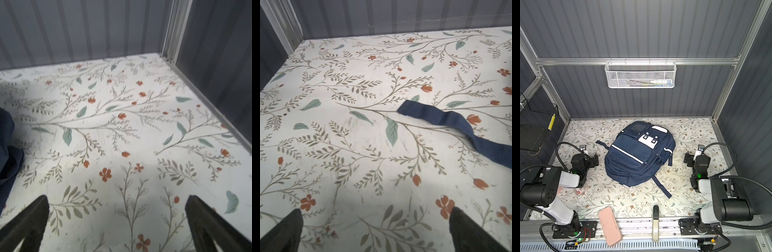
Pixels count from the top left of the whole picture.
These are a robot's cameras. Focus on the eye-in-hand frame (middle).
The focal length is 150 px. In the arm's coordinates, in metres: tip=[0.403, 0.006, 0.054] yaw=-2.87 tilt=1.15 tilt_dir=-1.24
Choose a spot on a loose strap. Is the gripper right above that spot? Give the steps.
Loose strap: at (449, 118)
Going straight down, the gripper lands at: (379, 228)
Gap right in the image ≈ 0.081 m
Gap up in the image ≈ 0.093 m
Image right, in the arm's axes = (cos(yaw), sin(yaw)) = (cos(-2.87), sin(-2.87)) = (-0.963, -0.268)
Image up, in the arm's axes = (-sin(yaw), cos(yaw)) = (0.268, -0.963)
Move = gap right × image right + gap up × image up = 0.081 × (-0.963, -0.268) + 0.093 × (0.268, -0.963) = (-0.053, -0.111) m
Goal = tip + move = (0.403, 0.006) + (-0.053, -0.111) = (0.350, -0.105) m
Distance to move = √((-0.053)² + (-0.111)²) = 0.123 m
Lined up (within 0.02 m)? 0.123 ≥ 0.02, so no
